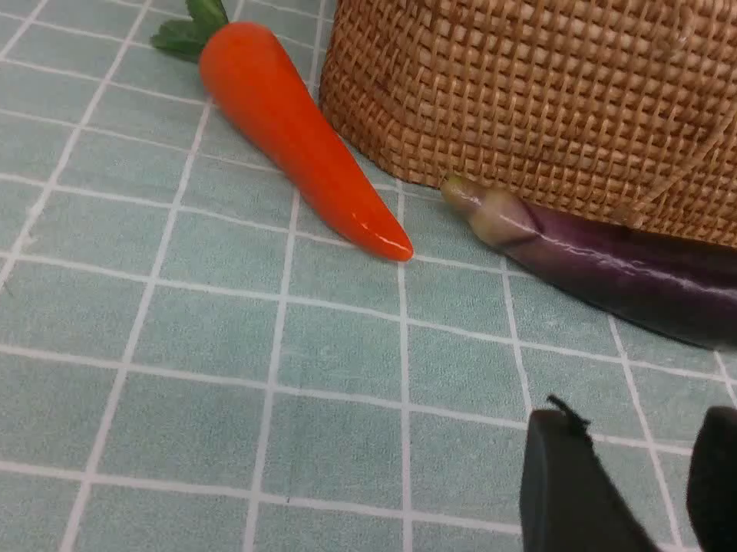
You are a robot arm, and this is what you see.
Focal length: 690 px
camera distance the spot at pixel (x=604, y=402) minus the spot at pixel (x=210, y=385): 4.4 centimeters
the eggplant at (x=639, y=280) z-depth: 29.5 centimeters
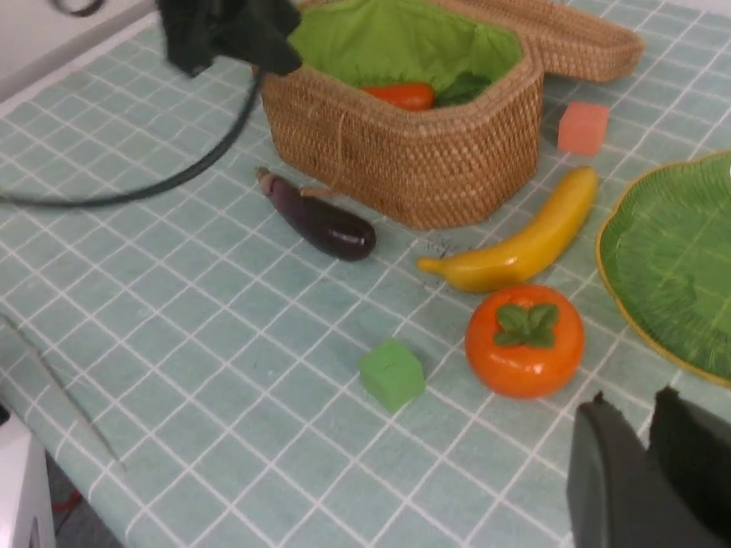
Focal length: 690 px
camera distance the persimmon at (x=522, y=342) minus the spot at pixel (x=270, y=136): -29.7 centimeters
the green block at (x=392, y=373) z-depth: 50.1 centimeters
